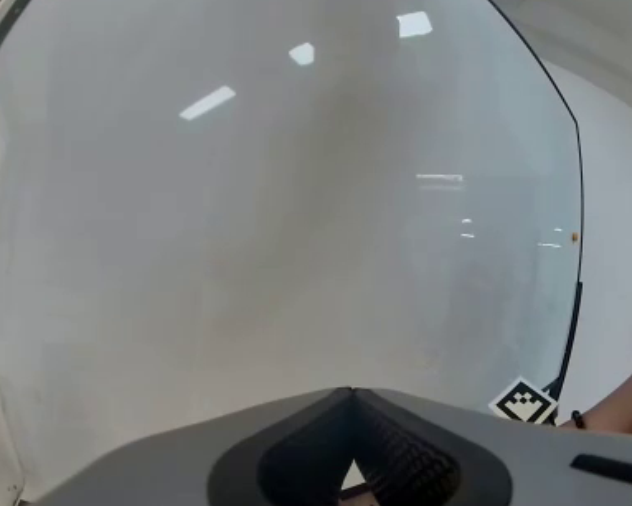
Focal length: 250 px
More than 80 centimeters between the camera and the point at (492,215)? no
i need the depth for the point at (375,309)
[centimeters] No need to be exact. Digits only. 24
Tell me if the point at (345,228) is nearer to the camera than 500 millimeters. yes
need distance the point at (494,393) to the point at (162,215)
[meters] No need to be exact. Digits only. 0.55
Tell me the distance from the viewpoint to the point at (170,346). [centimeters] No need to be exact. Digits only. 17
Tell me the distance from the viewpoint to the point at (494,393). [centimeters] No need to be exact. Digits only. 35
